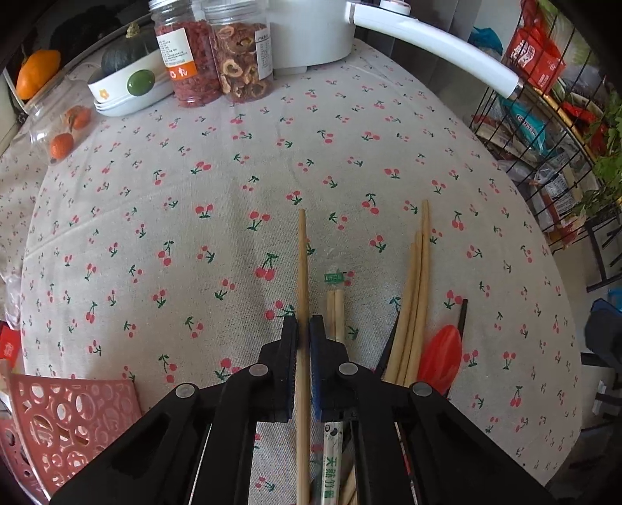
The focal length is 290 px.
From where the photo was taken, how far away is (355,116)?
20.2 cm

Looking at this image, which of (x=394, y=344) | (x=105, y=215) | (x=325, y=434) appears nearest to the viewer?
(x=325, y=434)

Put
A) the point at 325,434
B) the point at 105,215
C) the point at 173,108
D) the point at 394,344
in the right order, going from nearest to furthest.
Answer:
the point at 325,434, the point at 394,344, the point at 105,215, the point at 173,108

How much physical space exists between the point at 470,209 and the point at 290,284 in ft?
0.55

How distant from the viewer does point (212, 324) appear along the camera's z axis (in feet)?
0.44

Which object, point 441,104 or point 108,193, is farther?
point 441,104

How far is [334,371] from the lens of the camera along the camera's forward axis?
0.07 m

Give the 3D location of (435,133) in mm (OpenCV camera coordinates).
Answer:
(141, -139, 201)

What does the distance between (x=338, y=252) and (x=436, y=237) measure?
0.255 feet

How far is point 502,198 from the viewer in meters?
0.17

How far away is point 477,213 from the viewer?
167 millimetres

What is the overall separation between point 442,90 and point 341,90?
3.400 ft

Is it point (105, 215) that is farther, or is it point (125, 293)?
point (105, 215)

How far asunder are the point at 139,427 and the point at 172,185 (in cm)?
17.9

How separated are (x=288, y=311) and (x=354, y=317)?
0.129 feet

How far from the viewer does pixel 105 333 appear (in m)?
0.13

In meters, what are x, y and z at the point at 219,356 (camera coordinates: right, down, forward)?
(-0.049, 0.055, 0.127)

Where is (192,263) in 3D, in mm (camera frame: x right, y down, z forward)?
(-74, 1, 146)

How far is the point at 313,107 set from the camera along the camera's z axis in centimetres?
20.4

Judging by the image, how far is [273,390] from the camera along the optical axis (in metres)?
0.07

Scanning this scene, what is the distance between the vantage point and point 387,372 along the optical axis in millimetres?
119

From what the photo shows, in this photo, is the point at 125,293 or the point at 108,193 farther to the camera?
the point at 108,193
